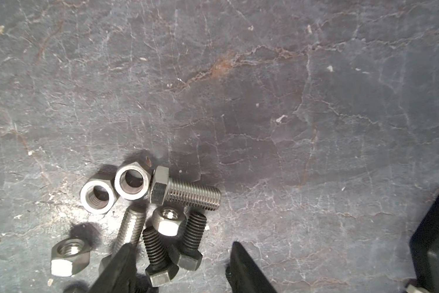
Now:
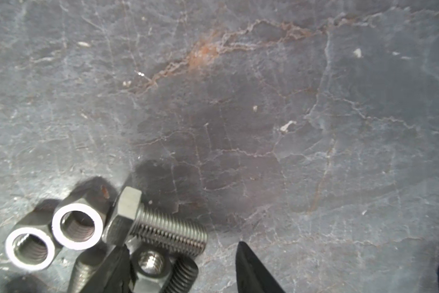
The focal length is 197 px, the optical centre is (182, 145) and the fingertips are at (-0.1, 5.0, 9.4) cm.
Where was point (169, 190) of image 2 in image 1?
[194, 162]
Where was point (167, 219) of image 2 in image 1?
[190, 187]
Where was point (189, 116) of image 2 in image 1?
[211, 109]
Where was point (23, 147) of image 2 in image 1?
[96, 127]
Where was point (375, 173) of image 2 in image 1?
[350, 157]
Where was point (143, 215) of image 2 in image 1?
[172, 184]
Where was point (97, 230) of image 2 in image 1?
[144, 186]
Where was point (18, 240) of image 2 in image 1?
[89, 190]
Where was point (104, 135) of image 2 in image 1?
[151, 120]
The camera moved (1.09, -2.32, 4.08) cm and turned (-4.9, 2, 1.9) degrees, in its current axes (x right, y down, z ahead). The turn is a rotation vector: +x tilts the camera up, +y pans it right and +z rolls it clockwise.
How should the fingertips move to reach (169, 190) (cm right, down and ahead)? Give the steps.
In image 1: (194, 162)
Lens distortion: small
Without the rotation = (194, 162) rotated by (4.9, -2, -1.9) degrees = (187, 145)
Shift in y = 145 - 190 = -45 px
Pixels from centre = 145 - 145 = 0 px
Depth = (focal length * move down - pixels from centre * move ahead) / shift = (197 * (-2.32) - 0 * 4.08) / (-45) = (-457.04 - 0) / (-45) = -457.04 / (-45) = 10.2 cm
Right of the camera = (x - centre x) * depth / focal length = (169 - 182) * 10.2 / 197 = -0.7 cm
Down from the camera = (y - centre y) * depth / focal length = (190 - 145) * 10.2 / 197 = 2.3 cm
From the fingertips = (right, down, depth) - fingertips = (-0.7, 2.3, 10.2) - (-0.1, 5.0, 9.4) = (-0.6, -2.7, 0.8) cm
Between the fingers? no
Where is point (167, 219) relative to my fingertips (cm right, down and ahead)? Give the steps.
In image 1: (190, 187)
Lens distortion: small
Without the rotation = (190, 187) rotated by (4.9, -2, -1.9) degrees = (184, 169)
Shift in y = 169 - 219 = -50 px
Pixels from centre = 169 - 145 = 24 px
Depth = (focal length * move down - pixels from centre * move ahead) / shift = (197 * (-2.32) - 24 * 4.08) / (-50) = (-457.04 - 97.92) / (-50) = -554.96 / (-50) = 11.1 cm
Right of the camera ~ -0.9 cm
Down from the camera ~ 3.9 cm
From the fingertips = (right, down, depth) - fingertips = (-0.9, 3.9, 11.1) - (-0.1, 5.0, 9.4) = (-0.8, -1.1, 1.7) cm
Between the fingers? no
